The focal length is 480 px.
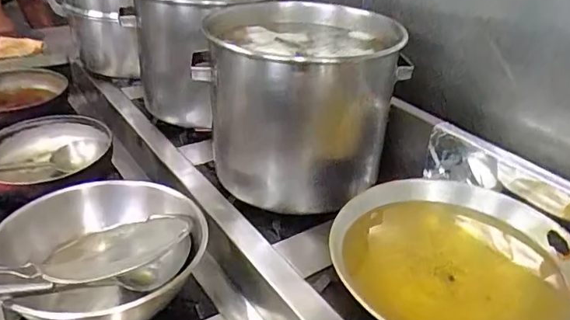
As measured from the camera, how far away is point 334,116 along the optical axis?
0.888m

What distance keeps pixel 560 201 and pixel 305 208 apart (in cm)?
44.6

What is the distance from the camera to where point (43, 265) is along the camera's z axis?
765mm

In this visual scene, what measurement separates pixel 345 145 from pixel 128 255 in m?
0.455

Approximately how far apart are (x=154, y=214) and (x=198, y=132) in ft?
1.072

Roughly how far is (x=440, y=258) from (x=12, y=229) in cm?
72.6

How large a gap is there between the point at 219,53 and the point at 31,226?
448 millimetres

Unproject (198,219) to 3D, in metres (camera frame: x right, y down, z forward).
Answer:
(-0.154, 0.106, 0.854)

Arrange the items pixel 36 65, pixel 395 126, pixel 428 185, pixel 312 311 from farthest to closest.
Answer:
pixel 36 65, pixel 395 126, pixel 428 185, pixel 312 311

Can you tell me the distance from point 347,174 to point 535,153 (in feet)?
1.131

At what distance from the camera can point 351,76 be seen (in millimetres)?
792

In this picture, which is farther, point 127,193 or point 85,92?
point 85,92

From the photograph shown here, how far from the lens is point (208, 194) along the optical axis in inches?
37.67

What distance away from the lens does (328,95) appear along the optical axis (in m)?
0.829

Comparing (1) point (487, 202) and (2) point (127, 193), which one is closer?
(1) point (487, 202)

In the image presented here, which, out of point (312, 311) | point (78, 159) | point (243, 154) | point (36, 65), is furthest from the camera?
point (36, 65)

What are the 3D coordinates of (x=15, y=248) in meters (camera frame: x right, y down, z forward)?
(-0.474, 0.157, 0.843)

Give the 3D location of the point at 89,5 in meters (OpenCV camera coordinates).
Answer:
(-0.631, -0.500, 1.549)

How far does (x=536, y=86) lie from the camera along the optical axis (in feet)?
2.928

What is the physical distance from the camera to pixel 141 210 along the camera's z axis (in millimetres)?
930

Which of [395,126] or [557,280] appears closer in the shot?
[557,280]

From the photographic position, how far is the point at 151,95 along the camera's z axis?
5.523 ft

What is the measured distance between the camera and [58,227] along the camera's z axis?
89.9 centimetres
